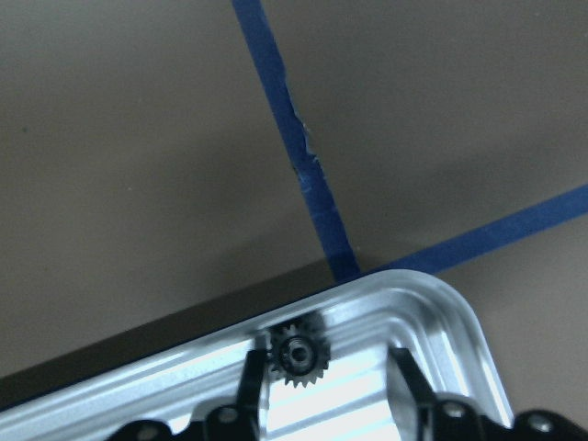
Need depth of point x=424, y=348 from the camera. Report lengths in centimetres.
~15.5 cm
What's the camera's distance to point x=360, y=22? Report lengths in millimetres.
~158 mm
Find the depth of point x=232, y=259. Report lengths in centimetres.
~15.9 cm
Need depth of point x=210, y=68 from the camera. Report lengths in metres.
~0.159 m
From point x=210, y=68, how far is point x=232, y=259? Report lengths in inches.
~2.8 in
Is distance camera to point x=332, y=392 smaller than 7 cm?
No
